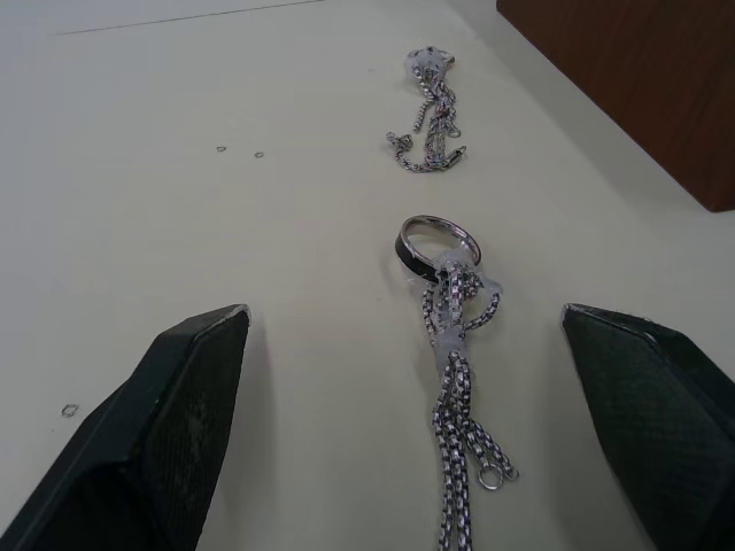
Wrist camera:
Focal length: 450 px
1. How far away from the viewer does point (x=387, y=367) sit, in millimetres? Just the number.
100
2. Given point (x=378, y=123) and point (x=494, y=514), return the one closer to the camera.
point (x=494, y=514)
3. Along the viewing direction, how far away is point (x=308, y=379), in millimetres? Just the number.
99
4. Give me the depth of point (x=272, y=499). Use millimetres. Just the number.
83
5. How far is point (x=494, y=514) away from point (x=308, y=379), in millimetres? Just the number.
45
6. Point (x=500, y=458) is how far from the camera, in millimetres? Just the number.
85
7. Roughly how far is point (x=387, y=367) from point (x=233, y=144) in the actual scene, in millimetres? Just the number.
107
